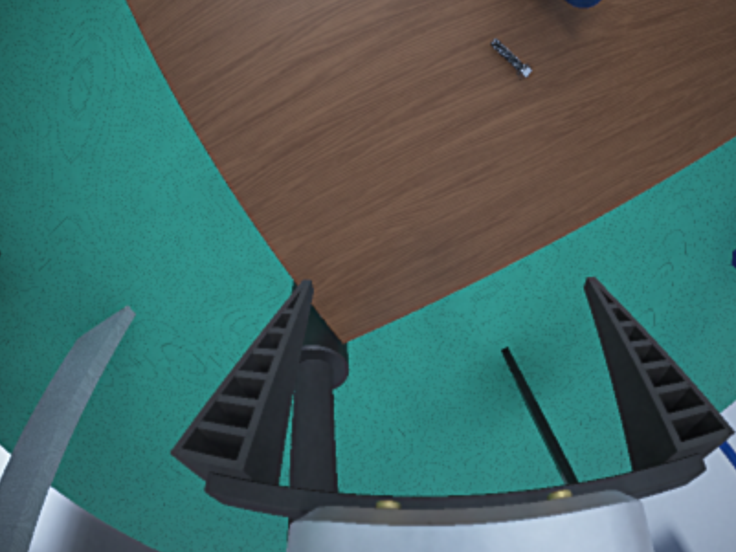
Which object, the bolt at pixel (511,59) or point (544,380), has more distance to the camera?
Point (544,380).
In terms of distance to the camera, which is greater: point (78,253) or point (518,147)?
Point (78,253).
What's the camera's distance to point (46,266) (m)?
About 1.39m.
Is it point (696,270) or point (15,134) that's farther from the camera?
Point (696,270).
Range to point (384,343) (m)?
About 1.69m.
Between point (384,343) and the bolt at pixel (511,59), what's the distance (m)?
About 1.47m.
Estimate, in the real 3D scene, the distance from point (696,270) to point (78,253). Give it in m.
About 3.15m.
How much is the distance from point (15,134) to point (46,266) (m)?
About 0.60m.
